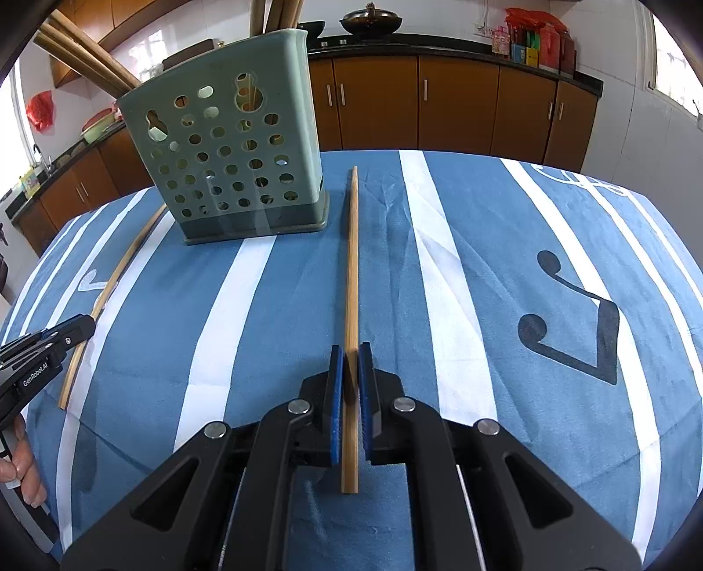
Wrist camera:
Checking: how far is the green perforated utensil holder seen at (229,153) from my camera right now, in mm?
147 millimeters

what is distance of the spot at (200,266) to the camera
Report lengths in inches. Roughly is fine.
7 inches

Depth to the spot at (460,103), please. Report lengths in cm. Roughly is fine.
101 centimeters

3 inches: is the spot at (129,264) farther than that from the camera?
yes

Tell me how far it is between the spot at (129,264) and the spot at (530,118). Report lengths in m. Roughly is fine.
1.66 meters

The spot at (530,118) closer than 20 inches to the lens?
no

